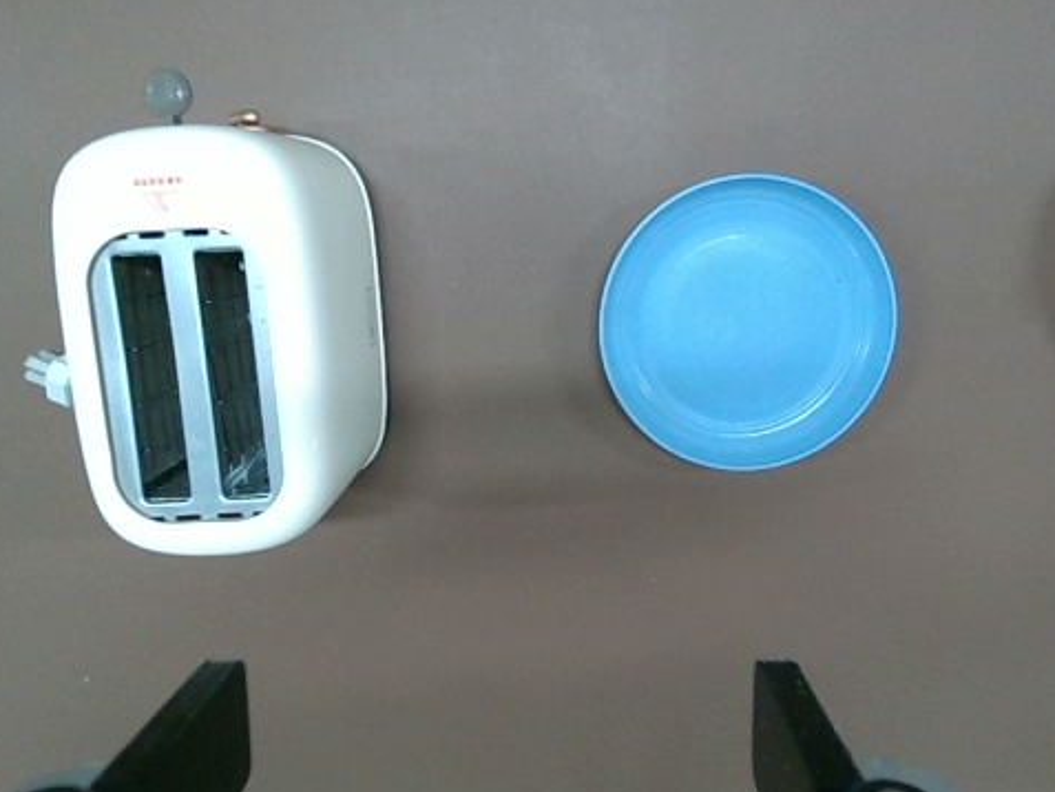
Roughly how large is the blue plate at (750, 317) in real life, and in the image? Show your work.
True size: about 19.8 cm
Edge pixels: (600, 322), (896, 322)
Apparent size = 896 - 600 = 296 px
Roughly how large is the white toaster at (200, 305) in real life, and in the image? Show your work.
True size: about 21.6 cm
Edge pixels: (187, 127), (220, 553)
Apparent size = sqrt((220 - 187)^2 + (553 - 127)^2) = 427 px
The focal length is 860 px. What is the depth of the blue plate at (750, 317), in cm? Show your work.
Depth = focal length * true size / apparent size = 860 * 19.8 / 296 = 57.5 cm
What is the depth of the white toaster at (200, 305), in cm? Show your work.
Depth = focal length * true size / apparent size = 860 * 21.6 / 427 = 43.5 cm
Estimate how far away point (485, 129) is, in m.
0.569
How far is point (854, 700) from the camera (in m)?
0.641
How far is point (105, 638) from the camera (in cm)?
62.8
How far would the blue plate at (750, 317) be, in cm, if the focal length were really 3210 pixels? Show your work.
Depth = focal length * true size / apparent size = 3210 * 19.8 / 296 = 214.7 cm
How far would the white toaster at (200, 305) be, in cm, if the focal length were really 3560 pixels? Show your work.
Depth = focal length * true size / apparent size = 3560 * 21.6 / 427 = 180.1 cm
